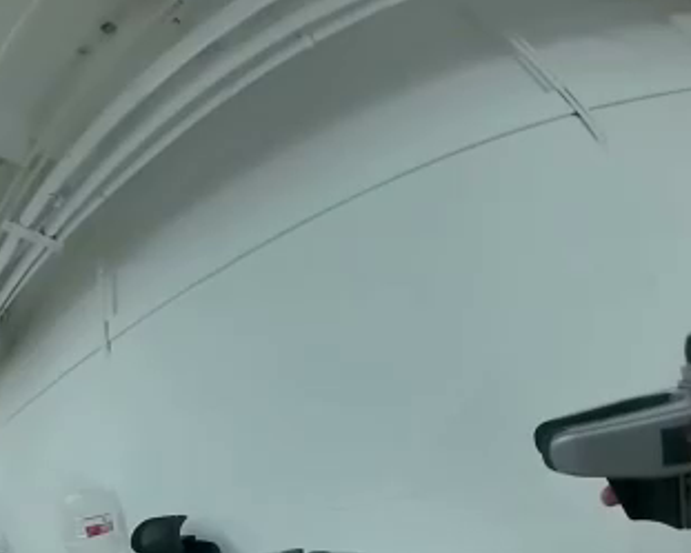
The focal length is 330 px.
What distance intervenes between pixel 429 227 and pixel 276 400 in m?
0.844

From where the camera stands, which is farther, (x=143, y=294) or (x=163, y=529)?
(x=143, y=294)

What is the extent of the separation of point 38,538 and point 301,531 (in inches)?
104.03

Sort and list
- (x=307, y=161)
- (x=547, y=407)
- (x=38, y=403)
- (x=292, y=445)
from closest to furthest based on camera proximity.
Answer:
(x=547, y=407) → (x=292, y=445) → (x=307, y=161) → (x=38, y=403)

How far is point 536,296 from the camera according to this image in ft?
3.316

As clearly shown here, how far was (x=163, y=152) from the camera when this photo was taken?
84.44 inches

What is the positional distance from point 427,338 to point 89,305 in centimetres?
217.7

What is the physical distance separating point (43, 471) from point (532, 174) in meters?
3.484

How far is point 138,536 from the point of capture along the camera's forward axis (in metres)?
0.956

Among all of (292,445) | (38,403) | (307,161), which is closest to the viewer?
(292,445)

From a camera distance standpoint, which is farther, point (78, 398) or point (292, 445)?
point (78, 398)

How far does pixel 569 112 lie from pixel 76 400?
302.4 centimetres

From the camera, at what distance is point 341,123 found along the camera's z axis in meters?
1.578

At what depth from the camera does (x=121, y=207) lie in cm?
214.5

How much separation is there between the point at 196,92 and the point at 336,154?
66.3cm

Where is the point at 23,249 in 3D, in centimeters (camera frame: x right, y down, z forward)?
(-202.8, -32.5, 166.9)

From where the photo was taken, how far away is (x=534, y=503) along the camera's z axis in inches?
30.10

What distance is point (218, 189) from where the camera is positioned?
173.7cm

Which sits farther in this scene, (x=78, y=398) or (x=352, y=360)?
(x=78, y=398)

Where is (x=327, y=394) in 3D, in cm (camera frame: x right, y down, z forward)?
(-5.8, 40.5, 111.4)

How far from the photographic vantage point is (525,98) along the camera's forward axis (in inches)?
51.18

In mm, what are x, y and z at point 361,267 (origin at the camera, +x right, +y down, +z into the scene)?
(57, -34, 1258)

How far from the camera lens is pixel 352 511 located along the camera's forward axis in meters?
0.919
